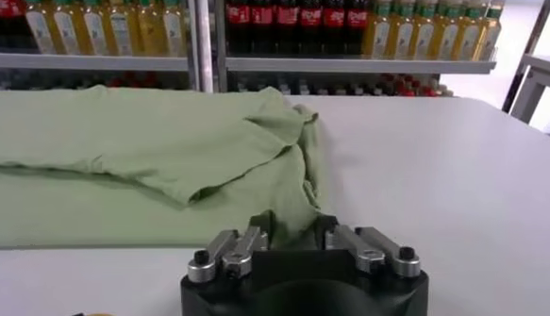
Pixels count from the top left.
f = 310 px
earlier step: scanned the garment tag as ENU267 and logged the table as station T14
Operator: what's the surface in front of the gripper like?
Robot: a plain white tabletop
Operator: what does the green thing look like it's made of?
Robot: soft fabric, maybe cotton
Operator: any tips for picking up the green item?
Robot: pinch a folded edge and lift gently
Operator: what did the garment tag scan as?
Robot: ENU267
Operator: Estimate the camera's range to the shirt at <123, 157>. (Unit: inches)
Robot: About 11 inches.
